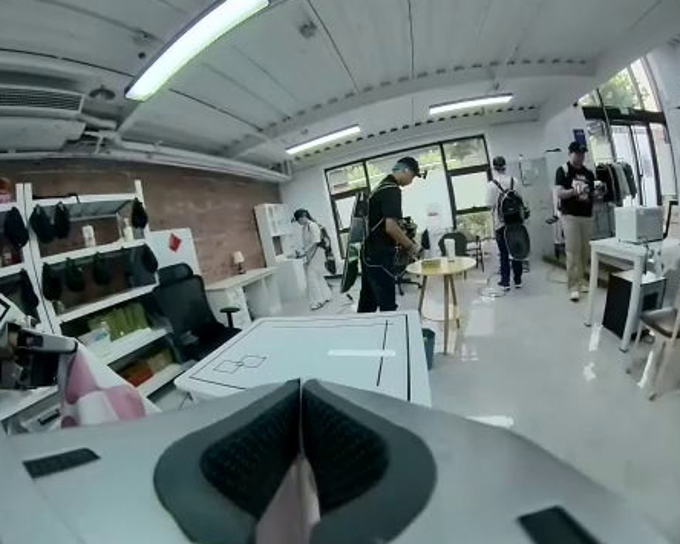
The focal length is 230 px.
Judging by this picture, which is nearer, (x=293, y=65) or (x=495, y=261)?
(x=293, y=65)

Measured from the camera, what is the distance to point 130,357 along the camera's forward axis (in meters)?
1.95

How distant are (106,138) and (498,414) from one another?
451.6 centimetres

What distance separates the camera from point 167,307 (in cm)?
192.4

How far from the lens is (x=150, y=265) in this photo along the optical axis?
1.86 meters

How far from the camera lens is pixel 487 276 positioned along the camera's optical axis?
4056 millimetres

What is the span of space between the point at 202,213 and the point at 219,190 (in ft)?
2.29

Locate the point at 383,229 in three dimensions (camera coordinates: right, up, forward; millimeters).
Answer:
(386, 372, 2040)

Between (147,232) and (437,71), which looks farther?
(437,71)

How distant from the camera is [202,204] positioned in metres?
3.48

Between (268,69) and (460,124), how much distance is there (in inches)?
175.24

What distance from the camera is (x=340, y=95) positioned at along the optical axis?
2.99 m

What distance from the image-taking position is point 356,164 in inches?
216.61

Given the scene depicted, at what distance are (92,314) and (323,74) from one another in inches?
148.53

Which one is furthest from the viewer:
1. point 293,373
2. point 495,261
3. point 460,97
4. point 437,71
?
point 495,261

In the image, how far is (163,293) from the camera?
1.92 meters

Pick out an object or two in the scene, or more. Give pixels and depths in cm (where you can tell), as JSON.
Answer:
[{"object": "table", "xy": [313, 351], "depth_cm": 87.5}, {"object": "tablecloth", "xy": [285, 535]}]

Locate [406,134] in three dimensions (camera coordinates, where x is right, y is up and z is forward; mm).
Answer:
(1607, 3133, 4913)
